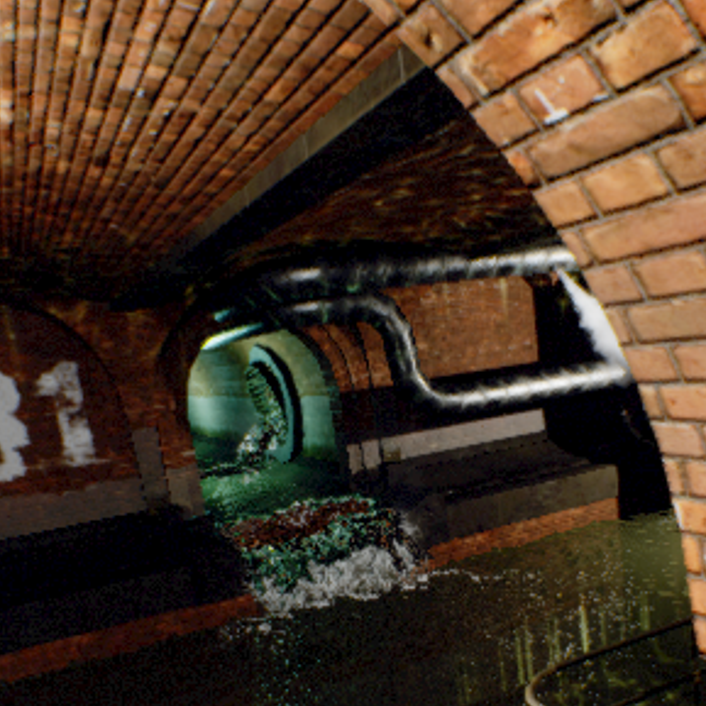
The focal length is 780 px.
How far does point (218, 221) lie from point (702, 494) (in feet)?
19.2

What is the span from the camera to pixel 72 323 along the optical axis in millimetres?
13776

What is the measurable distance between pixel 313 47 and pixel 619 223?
9.35 ft

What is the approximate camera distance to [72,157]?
19.0 ft

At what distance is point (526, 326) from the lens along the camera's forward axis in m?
18.5

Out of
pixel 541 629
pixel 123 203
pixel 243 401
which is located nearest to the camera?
pixel 123 203

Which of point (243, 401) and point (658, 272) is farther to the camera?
point (243, 401)

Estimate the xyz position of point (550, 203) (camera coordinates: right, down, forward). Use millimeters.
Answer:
(335, -235, 1374)

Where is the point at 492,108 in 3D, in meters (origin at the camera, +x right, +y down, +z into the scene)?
(0.22, -0.36, 1.31)

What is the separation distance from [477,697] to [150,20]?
571 inches

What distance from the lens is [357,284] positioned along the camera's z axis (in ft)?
40.1

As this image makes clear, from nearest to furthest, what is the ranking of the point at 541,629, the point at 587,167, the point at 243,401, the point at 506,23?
the point at 506,23 → the point at 587,167 → the point at 541,629 → the point at 243,401

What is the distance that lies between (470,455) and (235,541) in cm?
600

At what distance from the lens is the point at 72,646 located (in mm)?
12145

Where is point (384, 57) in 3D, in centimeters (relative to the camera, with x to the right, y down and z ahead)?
(16, -127, 386)

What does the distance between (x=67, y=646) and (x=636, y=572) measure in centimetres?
1197

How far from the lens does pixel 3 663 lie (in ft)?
38.5

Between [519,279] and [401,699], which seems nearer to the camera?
[401,699]

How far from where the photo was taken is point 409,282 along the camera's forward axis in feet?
41.3

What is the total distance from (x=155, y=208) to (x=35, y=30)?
314 centimetres

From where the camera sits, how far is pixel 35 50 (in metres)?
4.11

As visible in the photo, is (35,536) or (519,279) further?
(519,279)

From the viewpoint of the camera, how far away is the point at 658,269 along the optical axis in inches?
50.3
